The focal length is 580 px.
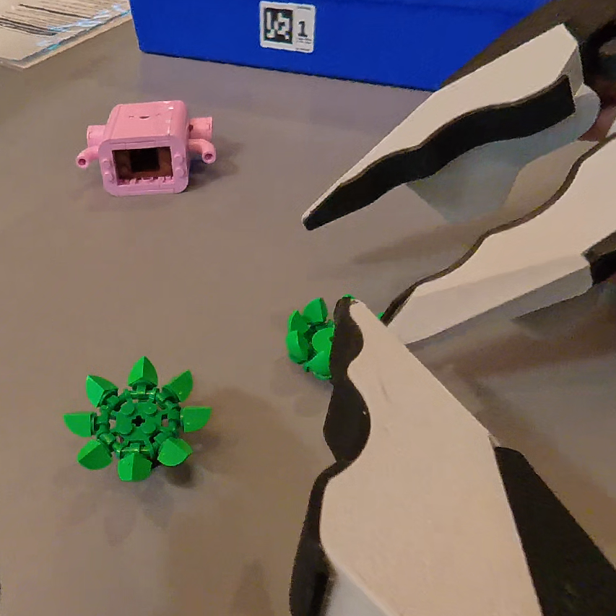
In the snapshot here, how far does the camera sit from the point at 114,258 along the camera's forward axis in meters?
0.283

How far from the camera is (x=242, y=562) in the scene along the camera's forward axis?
0.177 metres

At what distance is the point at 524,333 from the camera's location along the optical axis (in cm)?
26.1

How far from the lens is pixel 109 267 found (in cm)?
27.7
